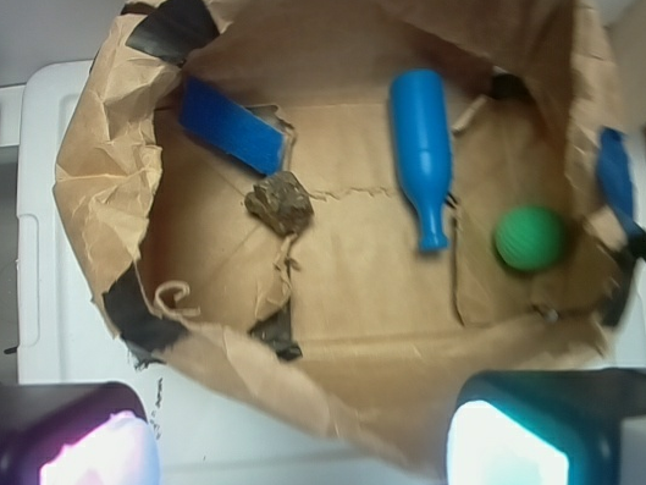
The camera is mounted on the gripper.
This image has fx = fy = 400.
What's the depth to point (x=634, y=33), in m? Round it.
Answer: 0.26 metres.
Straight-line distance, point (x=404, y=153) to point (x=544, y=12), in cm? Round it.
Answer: 10 centimetres.
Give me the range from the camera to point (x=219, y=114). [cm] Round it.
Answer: 24 centimetres.
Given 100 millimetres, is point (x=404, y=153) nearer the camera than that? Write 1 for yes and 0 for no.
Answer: 0
